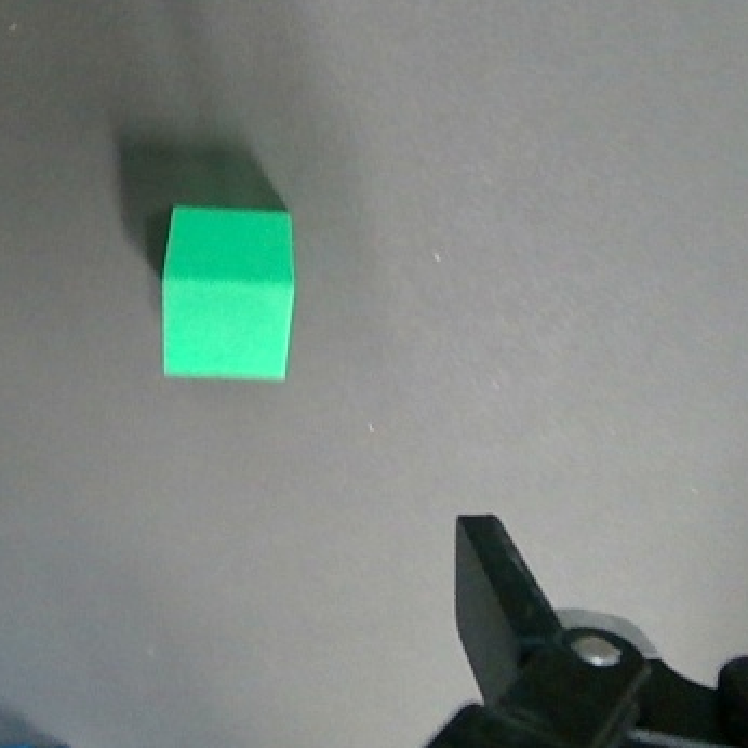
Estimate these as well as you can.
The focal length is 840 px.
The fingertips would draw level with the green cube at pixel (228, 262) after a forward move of 7 centimetres.
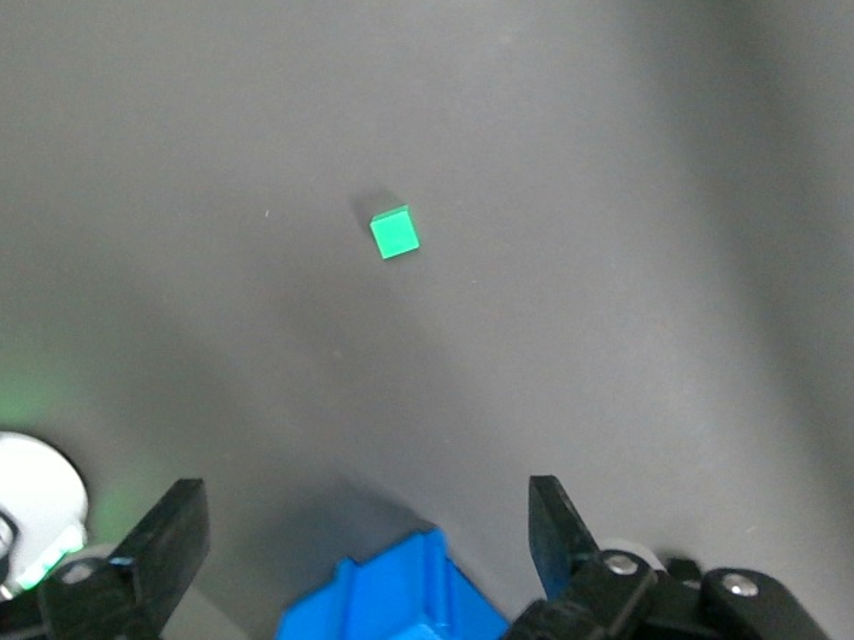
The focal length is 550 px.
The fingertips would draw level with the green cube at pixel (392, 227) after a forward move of 37 centimetres.
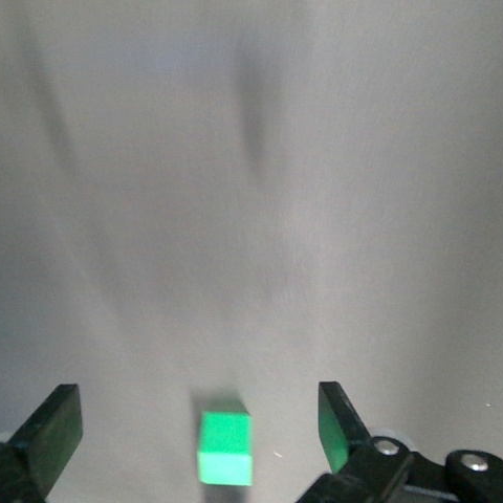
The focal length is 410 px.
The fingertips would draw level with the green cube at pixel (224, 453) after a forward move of 12 centimetres.
